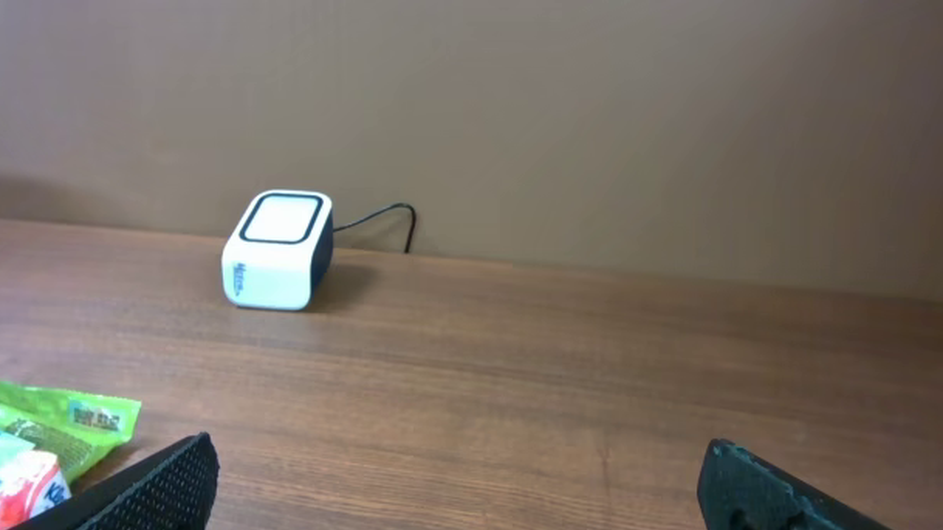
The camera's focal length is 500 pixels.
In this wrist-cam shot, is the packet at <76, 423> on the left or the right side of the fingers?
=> left
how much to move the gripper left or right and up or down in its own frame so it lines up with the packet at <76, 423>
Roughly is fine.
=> 249 mm to the left / 149 mm down
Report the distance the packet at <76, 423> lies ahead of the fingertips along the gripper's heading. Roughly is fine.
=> about 180 mm
